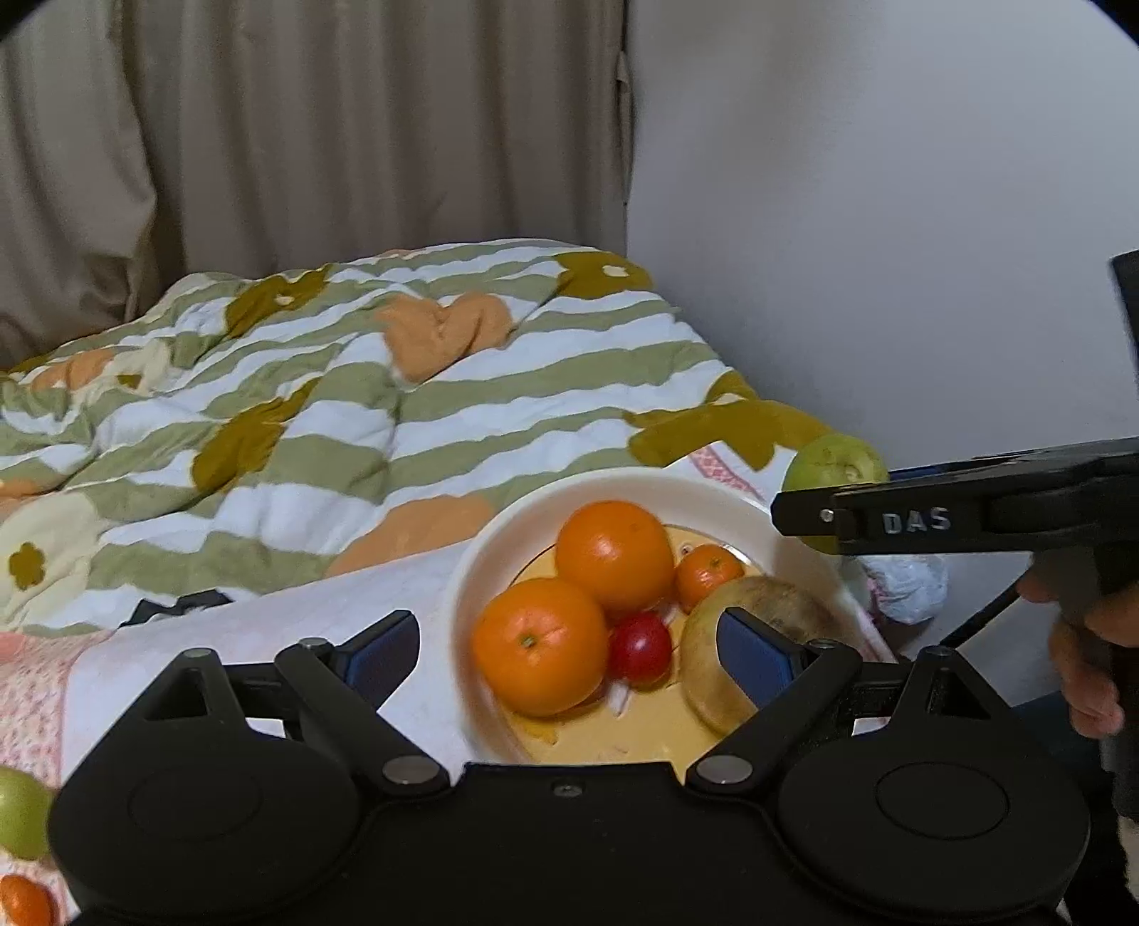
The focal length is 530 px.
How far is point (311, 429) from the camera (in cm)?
56.7
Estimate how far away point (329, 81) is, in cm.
80.4
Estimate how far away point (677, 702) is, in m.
0.234
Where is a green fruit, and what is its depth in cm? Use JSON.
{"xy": [836, 458], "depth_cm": 20.7}
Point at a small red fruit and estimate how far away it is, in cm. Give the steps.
Position in the image: (638, 641)
Opposite edges: (640, 612), (640, 686)
Apparent size = 686 − 612 = 74 px
Physical size ≈ 3.4 cm
Distance = focal length × physical size ÷ apparent size = 530 × 3.4 ÷ 74 = 24.4 cm
